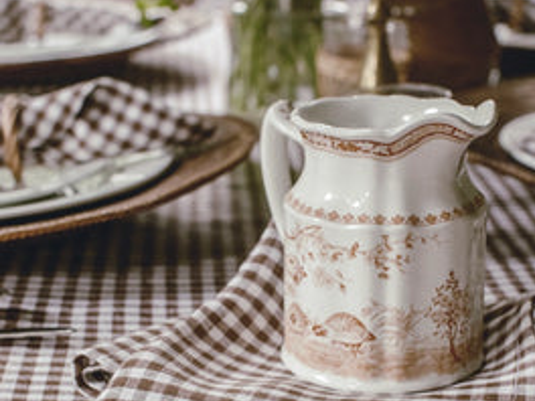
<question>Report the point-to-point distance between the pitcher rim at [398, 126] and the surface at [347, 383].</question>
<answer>around 5.4in</answer>
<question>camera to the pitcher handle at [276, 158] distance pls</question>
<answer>around 36.8in</answer>
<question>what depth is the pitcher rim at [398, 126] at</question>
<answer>around 34.8in</answer>
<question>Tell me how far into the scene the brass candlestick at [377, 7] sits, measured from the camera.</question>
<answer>around 47.7in</answer>
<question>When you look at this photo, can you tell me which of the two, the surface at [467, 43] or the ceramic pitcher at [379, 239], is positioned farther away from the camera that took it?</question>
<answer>the surface at [467, 43]</answer>
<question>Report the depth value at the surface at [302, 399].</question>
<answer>around 34.2in</answer>
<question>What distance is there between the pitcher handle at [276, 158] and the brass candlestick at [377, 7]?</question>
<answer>around 12.3in</answer>
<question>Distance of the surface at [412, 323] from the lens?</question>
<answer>around 34.2in</answer>
